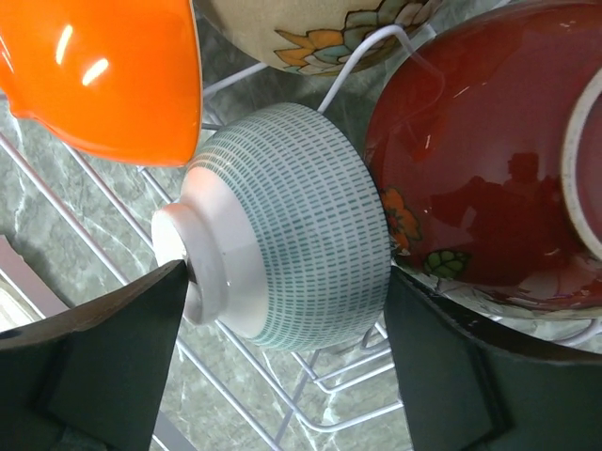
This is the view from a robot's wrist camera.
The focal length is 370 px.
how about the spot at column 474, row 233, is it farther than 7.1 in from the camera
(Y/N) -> N
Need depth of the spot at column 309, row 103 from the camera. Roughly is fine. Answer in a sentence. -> The depth at the spot at column 309, row 103 is 8 in.
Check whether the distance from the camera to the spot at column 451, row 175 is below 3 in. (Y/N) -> N
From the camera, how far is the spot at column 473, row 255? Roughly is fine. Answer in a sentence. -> Along the camera's viewing axis, the spot at column 473, row 255 is 4 in out.
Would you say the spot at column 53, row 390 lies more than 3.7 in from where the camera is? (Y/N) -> N
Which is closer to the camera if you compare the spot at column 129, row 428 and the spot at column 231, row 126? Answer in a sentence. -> In the comparison between the spot at column 129, row 428 and the spot at column 231, row 126, the closer to the camera is the spot at column 129, row 428.
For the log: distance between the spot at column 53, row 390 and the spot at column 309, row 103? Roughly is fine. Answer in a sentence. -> The distance from the spot at column 53, row 390 to the spot at column 309, row 103 is 7 in.
